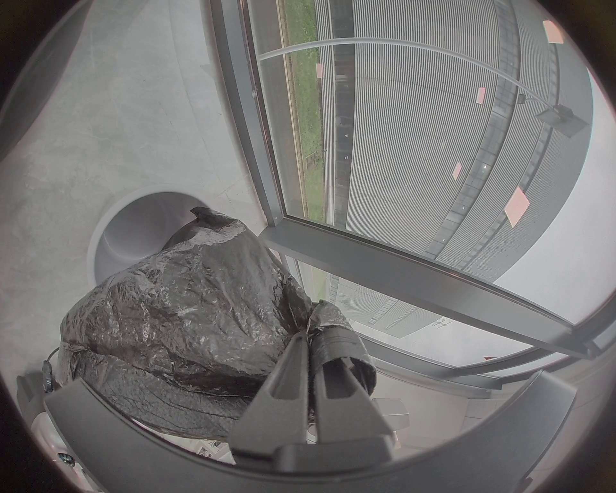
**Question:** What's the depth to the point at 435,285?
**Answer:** about 49.1 centimetres

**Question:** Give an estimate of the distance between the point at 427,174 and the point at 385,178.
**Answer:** about 11.9 centimetres

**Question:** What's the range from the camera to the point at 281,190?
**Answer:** about 64.8 centimetres

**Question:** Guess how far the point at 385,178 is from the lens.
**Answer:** about 42.7 centimetres

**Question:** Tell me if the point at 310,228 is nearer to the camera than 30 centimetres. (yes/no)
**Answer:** no

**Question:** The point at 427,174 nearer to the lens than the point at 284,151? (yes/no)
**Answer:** yes

